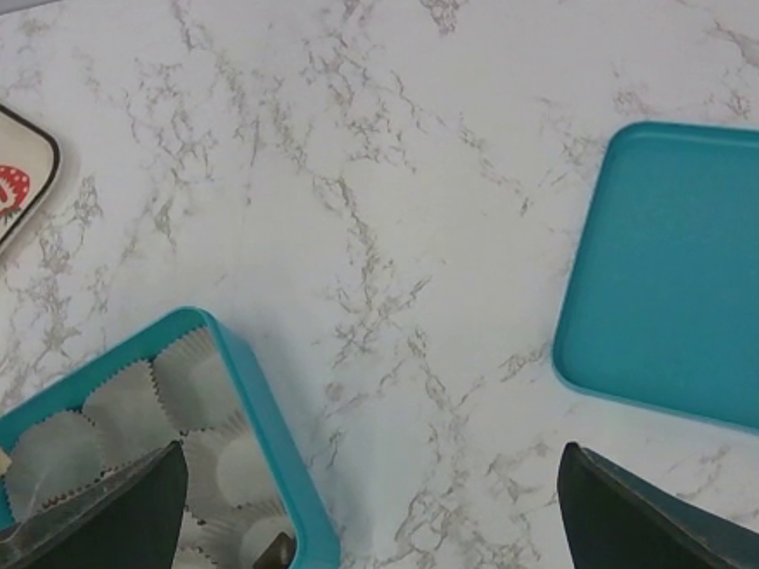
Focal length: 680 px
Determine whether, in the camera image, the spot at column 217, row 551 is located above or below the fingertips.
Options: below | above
below
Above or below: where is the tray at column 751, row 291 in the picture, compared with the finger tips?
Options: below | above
above
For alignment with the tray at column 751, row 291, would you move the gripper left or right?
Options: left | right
right
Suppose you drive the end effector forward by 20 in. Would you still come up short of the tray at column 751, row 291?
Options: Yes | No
No
